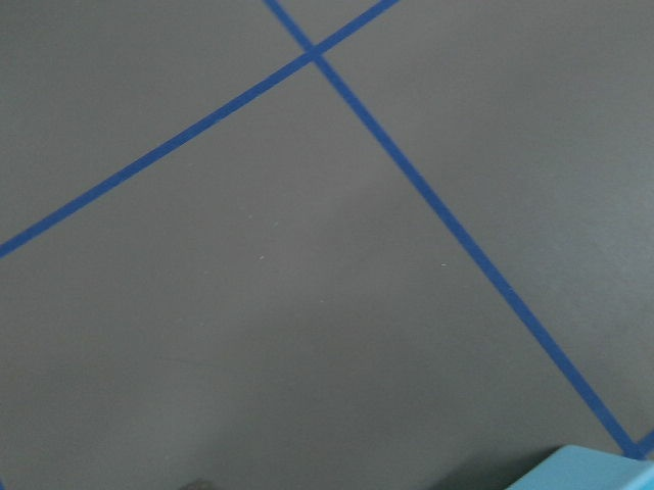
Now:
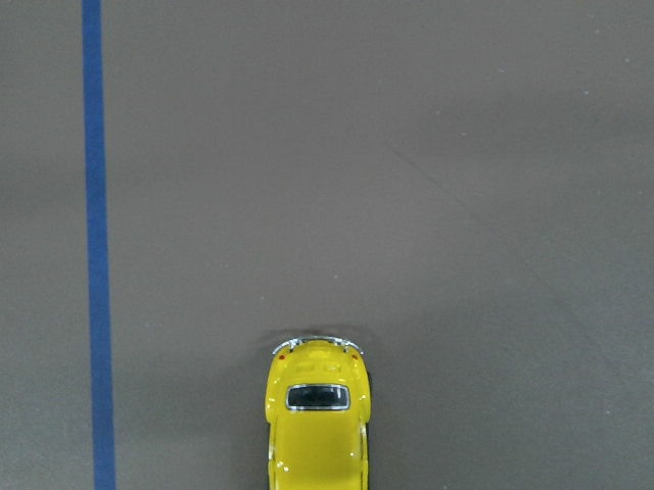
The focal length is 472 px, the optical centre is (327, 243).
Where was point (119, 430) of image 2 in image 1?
out of view
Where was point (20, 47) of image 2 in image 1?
out of view
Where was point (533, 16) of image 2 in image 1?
[243, 205]
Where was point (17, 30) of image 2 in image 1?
out of view
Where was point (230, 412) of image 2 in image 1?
out of view
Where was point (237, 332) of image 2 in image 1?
out of view
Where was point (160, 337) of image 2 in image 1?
out of view
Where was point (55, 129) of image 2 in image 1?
out of view
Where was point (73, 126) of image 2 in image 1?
out of view
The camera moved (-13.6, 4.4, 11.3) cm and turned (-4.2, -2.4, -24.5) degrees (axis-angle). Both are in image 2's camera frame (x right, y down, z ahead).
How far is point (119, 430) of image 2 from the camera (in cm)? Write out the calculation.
Same point in image 1: out of view, so can't triangulate
Depth ≈ 22.8 cm
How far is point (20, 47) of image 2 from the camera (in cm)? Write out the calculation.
Same point in image 1: out of view, so can't triangulate
Depth ≈ 25.3 cm
